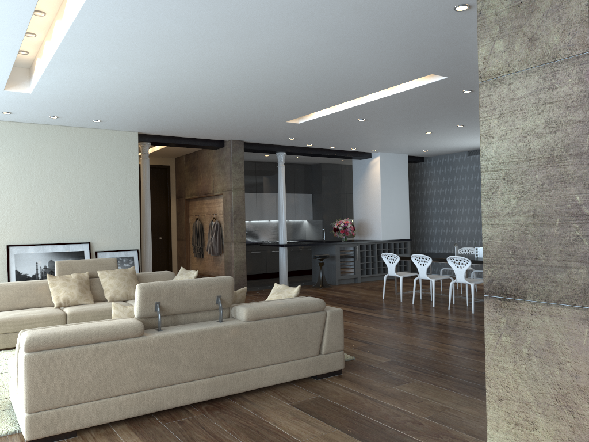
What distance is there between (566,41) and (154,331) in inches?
123

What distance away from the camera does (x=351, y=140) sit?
10100 millimetres

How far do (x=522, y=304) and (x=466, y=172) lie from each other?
34.2 ft

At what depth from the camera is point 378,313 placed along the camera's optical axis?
7564 millimetres

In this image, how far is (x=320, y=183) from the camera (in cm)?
1384

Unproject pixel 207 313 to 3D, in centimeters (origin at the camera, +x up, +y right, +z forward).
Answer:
(-75, -70, 413)

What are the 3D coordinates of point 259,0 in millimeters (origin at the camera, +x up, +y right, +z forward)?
(1611, -254, 3725)

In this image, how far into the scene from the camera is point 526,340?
7.31ft

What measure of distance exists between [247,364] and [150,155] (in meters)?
8.60

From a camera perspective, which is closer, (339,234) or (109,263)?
(109,263)

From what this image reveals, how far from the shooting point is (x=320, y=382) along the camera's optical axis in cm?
436

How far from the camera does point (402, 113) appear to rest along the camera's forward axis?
25.4 feet

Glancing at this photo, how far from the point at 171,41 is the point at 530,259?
3.59m

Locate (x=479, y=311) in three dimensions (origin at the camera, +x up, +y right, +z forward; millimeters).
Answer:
(-1345, 2763, 7623)

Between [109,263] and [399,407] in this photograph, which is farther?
[109,263]

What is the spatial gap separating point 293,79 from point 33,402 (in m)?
4.11

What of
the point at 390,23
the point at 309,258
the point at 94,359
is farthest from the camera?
the point at 309,258

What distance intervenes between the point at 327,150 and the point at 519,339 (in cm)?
940

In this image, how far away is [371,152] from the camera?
1190 centimetres

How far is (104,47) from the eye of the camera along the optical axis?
4.63 metres

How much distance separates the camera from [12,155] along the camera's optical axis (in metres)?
7.69

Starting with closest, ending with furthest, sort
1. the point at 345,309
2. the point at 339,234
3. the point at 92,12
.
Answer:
the point at 92,12, the point at 345,309, the point at 339,234

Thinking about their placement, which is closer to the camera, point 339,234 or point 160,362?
point 160,362
